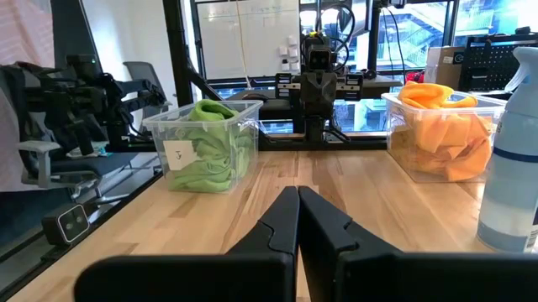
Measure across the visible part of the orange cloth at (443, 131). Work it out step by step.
Actual size ~ 17.0 cm
Opposite edges: (443, 174), (445, 86)
Size in pixels = sqrt((445 - 443)**2 + (174 - 86)**2) = 88 px
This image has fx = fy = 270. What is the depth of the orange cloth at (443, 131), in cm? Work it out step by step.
Depth = focal length * actual size / size in pixels = 270 * 17.0 / 88 = 52.2 cm
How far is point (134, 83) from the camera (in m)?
0.83
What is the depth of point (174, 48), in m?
0.70
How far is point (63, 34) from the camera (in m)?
2.10
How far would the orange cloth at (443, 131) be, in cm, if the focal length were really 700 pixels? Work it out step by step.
Depth = focal length * actual size / size in pixels = 700 * 17.0 / 88 = 135.2 cm
